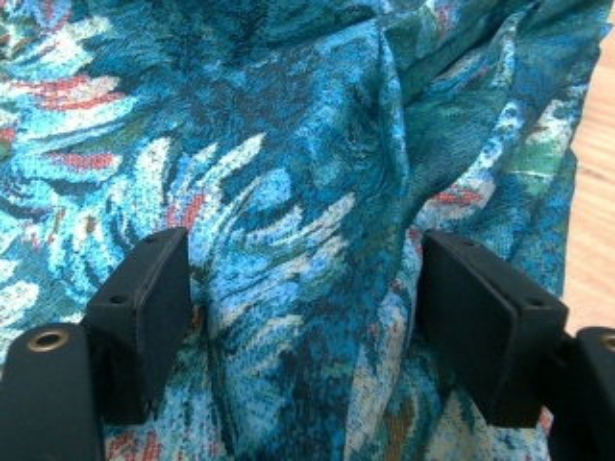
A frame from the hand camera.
Q: If you stretched a string from the cloth at 295,145 straight to the spot at 275,292, how long would it be in meters?
A: Approx. 0.036 m.
Q: Tell me the distance between the spot at 200,275 and the spot at 562,269. Use meters.
A: Approx. 0.083 m.
Q: Camera-to-cloth at 295,145 range in meters?
A: Approx. 0.099 m.
Q: i need the depth for the spot at 275,292
Use meters.
A: Approx. 0.084 m.
Q: What is the distance between the camera and the spot at 458,369 in meters?
A: Approx. 0.079 m.
Q: I'd like the distance from the camera to the spot at 191,273. Use meters.
A: Approx. 0.090 m.
